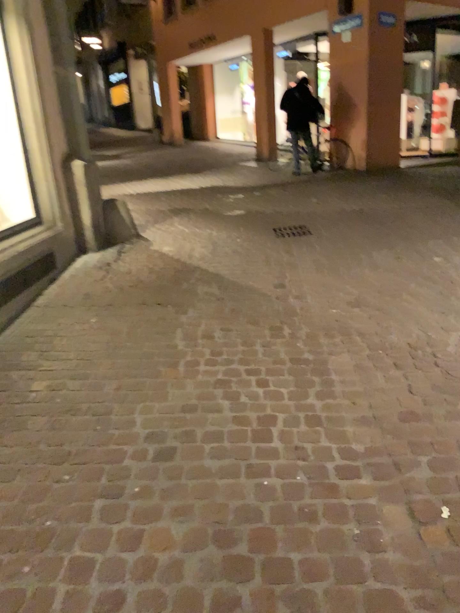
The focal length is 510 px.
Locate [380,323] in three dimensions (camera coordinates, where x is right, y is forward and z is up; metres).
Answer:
(0.91, 3.03, -0.14)

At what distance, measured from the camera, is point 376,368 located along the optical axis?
256 cm

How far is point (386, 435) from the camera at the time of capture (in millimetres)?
2062

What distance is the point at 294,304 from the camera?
11.1ft

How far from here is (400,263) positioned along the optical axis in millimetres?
4020

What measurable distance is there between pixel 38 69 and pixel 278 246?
98.4 inches

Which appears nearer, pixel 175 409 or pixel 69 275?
pixel 175 409

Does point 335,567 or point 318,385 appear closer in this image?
point 335,567

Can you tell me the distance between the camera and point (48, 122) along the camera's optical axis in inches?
168

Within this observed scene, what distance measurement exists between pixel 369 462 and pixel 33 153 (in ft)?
11.9

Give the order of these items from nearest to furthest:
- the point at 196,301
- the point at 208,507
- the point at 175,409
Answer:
the point at 208,507 < the point at 175,409 < the point at 196,301

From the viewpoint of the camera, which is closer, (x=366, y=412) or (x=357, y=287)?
(x=366, y=412)

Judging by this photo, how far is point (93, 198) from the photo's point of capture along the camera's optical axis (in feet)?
16.1

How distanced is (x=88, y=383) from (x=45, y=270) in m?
1.72

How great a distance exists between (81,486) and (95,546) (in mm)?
297

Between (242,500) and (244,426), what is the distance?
43 centimetres

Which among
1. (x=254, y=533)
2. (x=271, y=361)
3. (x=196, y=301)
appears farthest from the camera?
(x=196, y=301)

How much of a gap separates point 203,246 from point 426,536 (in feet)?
11.6

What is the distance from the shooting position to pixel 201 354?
2.79 metres

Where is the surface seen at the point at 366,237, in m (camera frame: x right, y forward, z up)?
(1.29, 4.77, 0.59)

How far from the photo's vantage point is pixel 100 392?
2.46 metres

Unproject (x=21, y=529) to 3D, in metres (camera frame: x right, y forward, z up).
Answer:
(-0.69, 1.70, -0.77)

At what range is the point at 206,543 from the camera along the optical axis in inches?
63.4
